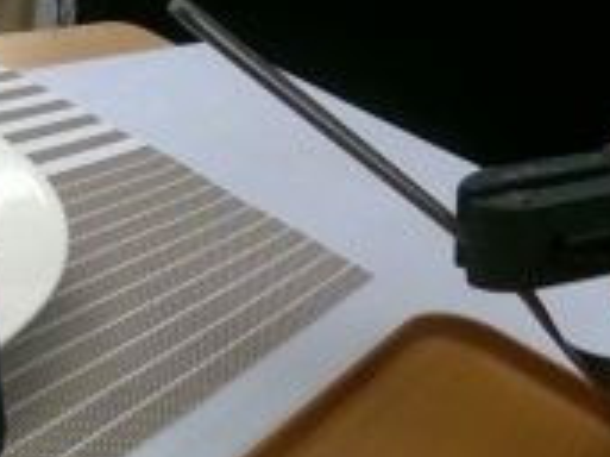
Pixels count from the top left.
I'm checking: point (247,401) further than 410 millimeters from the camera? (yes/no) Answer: no
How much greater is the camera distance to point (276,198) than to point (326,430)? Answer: approximately 158 millimeters
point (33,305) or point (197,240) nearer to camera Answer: point (33,305)
